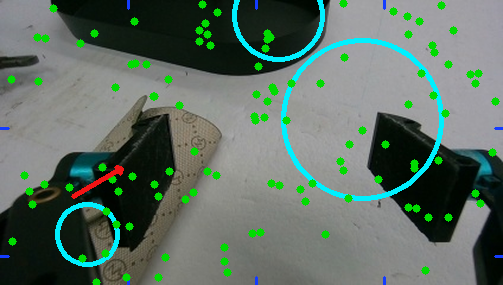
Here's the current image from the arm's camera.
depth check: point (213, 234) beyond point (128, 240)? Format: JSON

{"value": true}

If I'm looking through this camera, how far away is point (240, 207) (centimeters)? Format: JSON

{"value_cm": 14.3}

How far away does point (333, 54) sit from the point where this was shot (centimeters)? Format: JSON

{"value_cm": 21.8}

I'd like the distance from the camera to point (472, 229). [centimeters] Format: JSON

{"value_cm": 12.5}

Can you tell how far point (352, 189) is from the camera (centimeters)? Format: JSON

{"value_cm": 14.3}

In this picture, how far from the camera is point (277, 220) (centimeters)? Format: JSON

{"value_cm": 13.6}

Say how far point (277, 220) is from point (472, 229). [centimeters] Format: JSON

{"value_cm": 9.5}

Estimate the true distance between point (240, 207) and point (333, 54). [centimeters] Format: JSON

{"value_cm": 15.4}

